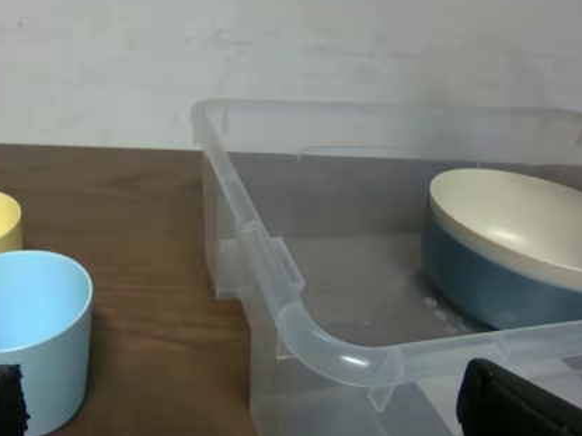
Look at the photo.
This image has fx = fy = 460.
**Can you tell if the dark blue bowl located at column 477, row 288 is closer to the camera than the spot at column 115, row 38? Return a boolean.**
True

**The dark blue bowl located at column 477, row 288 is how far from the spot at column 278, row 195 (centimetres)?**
18.0 centimetres

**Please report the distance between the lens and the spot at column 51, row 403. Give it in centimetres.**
22.6 centimetres

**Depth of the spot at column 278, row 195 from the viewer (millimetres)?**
422 millimetres

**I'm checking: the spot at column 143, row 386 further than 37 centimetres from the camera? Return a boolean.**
False

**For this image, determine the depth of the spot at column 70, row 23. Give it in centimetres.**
49.0 centimetres

